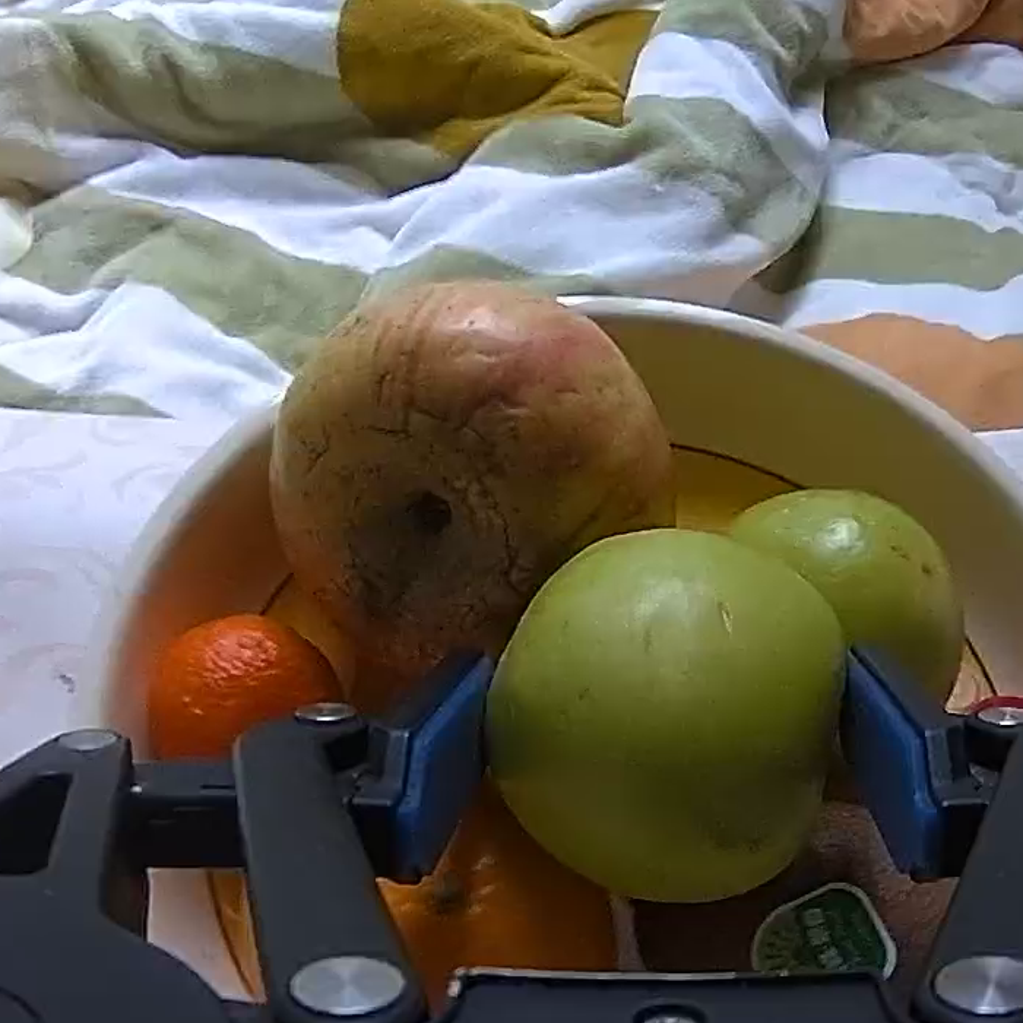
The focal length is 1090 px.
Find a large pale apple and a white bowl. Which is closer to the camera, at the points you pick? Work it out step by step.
Large pale apple: pixel (468, 428), depth ≈ 16.0 cm
White bowl: pixel (760, 409), depth ≈ 23.4 cm
Comparison: 16.0 < 23.4
Answer: large pale apple
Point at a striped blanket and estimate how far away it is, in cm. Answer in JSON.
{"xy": [22, 66], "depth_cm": 49.9}
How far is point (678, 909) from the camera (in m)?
0.153
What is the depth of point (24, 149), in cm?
49.6
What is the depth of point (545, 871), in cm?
14.5
